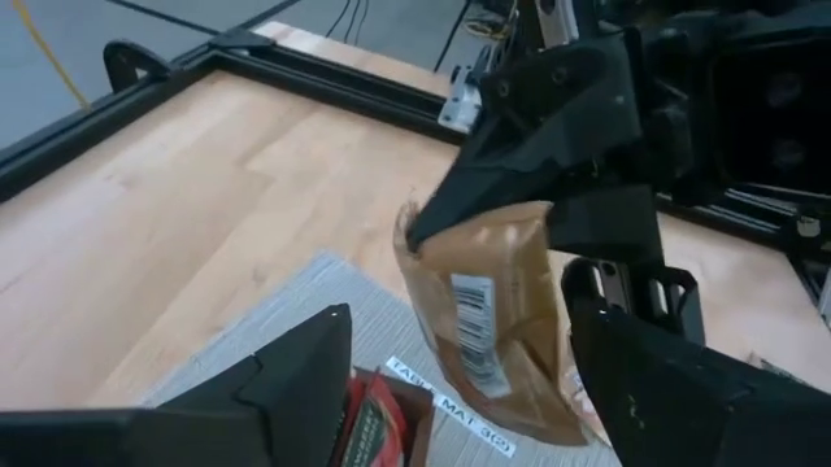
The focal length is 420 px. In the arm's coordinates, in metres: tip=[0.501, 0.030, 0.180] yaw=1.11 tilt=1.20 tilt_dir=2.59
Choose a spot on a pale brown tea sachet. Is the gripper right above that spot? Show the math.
Pale brown tea sachet: pixel (487, 323)
Where the gripper would land: (455, 317)
Error right in the picture ~ 0.009 m
Error up in the picture ~ 0.000 m
Picture right, in the arm's axes = (cos(yaw), sin(yaw)) = (cos(1.11), sin(1.11)) = (0.445, 0.896)
Picture up, in the arm's axes = (-sin(yaw), cos(yaw)) = (-0.896, 0.445)
Move = error right * picture right + error up * picture up = 0.009 * (0.445, 0.896) + 0.000 * (-0.896, 0.445) = (0.004, 0.008) m
Goal = tip + move = (0.501, 0.030) + (0.004, 0.008) = (0.505, 0.038) m
Distance to move = sqrt(0.004**2 + 0.008**2) = 0.009 m
Lined up (within 0.02 m)? 0.009 < 0.02, so yes
